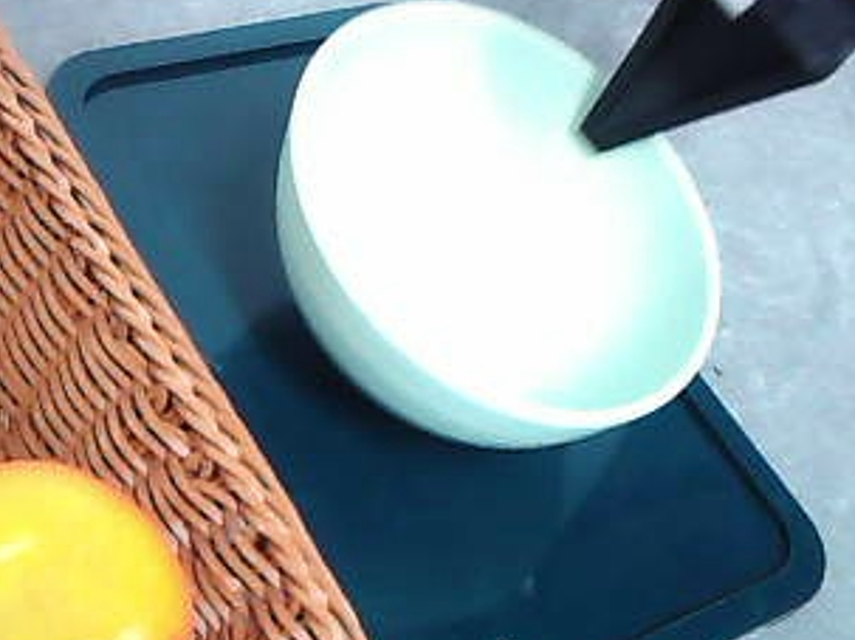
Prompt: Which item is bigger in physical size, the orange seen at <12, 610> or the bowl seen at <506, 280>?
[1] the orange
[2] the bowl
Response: [2] the bowl

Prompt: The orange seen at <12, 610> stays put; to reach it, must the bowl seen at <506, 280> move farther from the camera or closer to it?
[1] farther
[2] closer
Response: [2] closer

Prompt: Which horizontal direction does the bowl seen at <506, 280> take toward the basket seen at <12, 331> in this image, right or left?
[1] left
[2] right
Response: [1] left

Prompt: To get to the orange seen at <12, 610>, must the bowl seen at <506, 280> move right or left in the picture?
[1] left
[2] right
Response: [1] left

